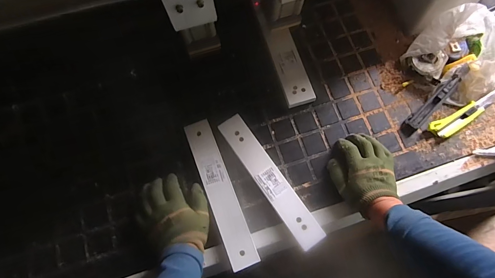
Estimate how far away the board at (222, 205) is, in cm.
58.8
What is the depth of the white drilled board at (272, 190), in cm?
59.8
